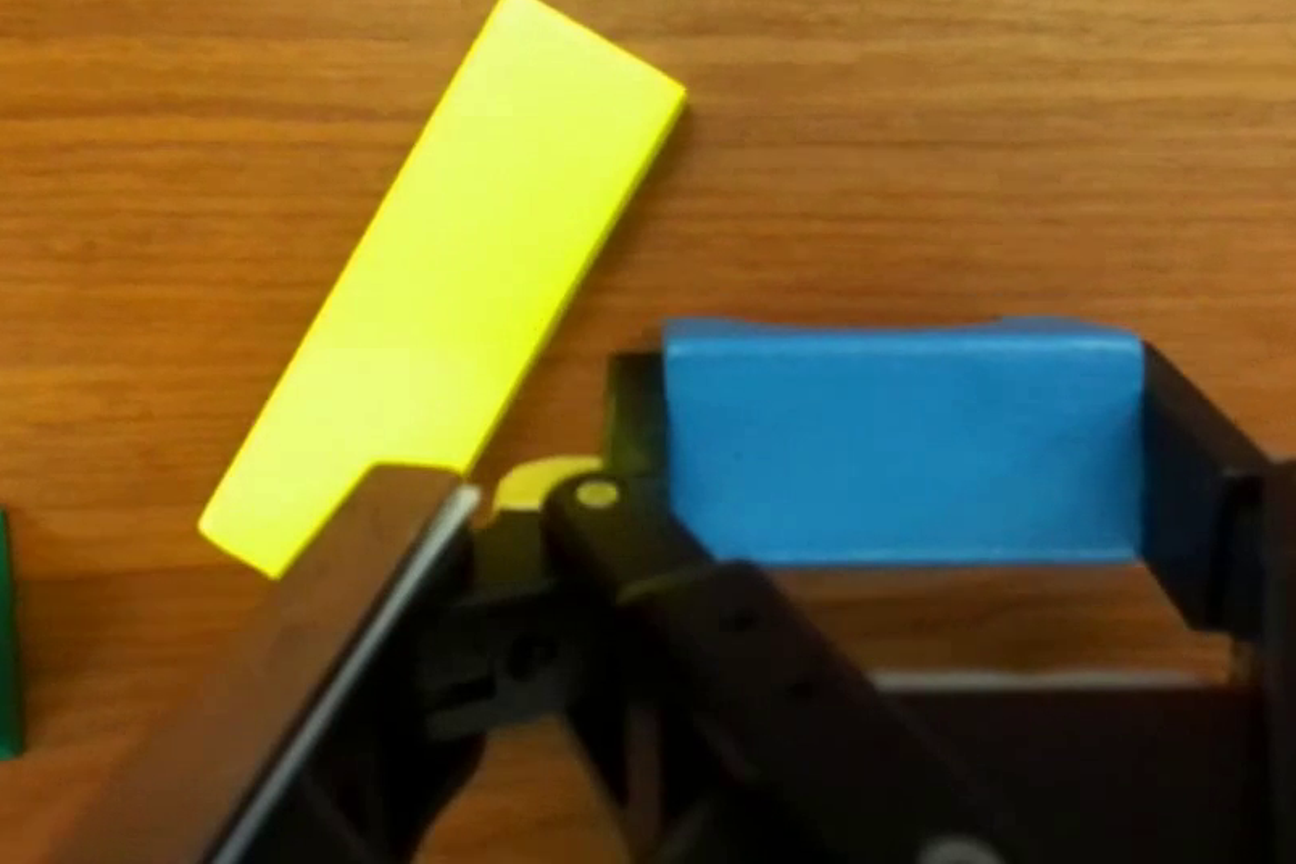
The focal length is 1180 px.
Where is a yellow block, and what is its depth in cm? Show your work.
Position in the image: (553, 116)
Edge pixels: (351, 258), (531, 362)
Apparent size = √((531 - 351)² + (362 - 258)²) = 208 px
Real size ≈ 3.0 cm
Distance = focal length · real size / apparent size = 1180 · 3.0 / 208 = 17.0 cm
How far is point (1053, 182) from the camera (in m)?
0.182
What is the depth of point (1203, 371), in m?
0.182
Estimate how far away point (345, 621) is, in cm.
10.0
